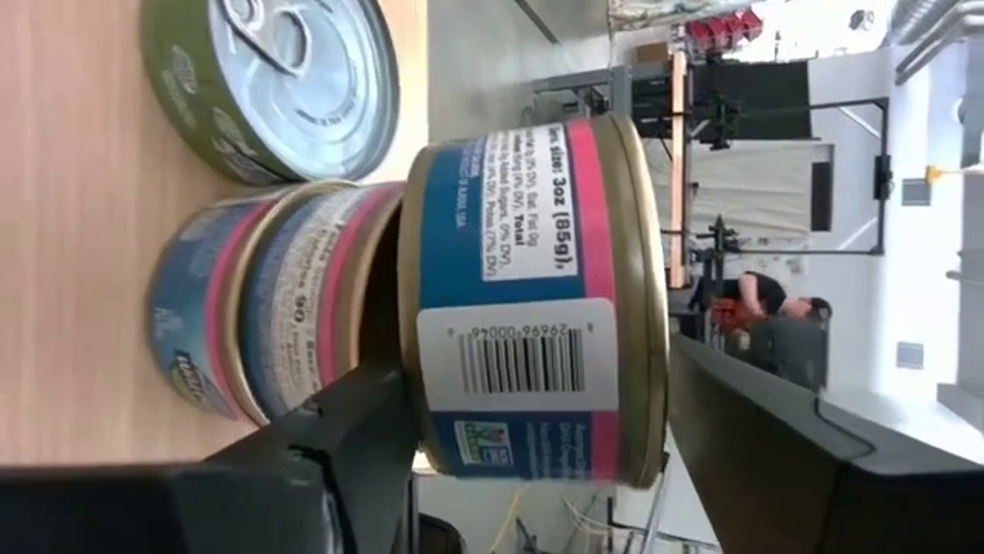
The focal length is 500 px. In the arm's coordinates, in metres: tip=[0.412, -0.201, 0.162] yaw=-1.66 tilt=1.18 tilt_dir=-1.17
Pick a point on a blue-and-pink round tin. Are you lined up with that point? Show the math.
Blue-and-pink round tin: pixel (531, 300)
Spot straight below the gripper: (187, 345)
Offset right in the image ~ -0.020 m (measured in the arm's xy plane; from this camera angle, the point appears right of the landing spot)
Offset up in the image ~ 0.012 m
Image right, in the arm's axes = (cos(yaw), sin(yaw)) = (cos(-1.66), sin(-1.66)) = (-0.089, -0.996)
Image up, in the arm's axes = (-sin(yaw), cos(yaw)) = (0.996, -0.089)
Move = offset right * image right + offset up * image up = -0.020 * (-0.089, -0.996) + 0.012 * (0.996, -0.089) = (0.014, 0.019) m
New position = tip + move = (0.412, -0.201) + (0.014, 0.019) = (0.426, -0.182) m
Length of the move = sqrt(0.014**2 + 0.019**2) = 0.024 m
Lined up (within 0.02 m)? 0.024 >= 0.02, so no
